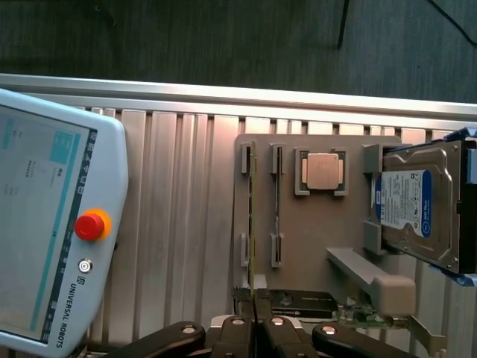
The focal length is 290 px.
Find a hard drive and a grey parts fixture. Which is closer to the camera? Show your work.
Hard drive: at (414, 205), depth: about 27.1 cm
Grey parts fixture: at (312, 228), depth: about 36.5 cm
Depths: 27.1 < 36.5
Closer: hard drive
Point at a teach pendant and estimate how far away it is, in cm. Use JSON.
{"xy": [44, 224], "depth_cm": 34.6}
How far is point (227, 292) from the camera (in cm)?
37.3
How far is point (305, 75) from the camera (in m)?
1.217
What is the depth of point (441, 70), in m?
1.225
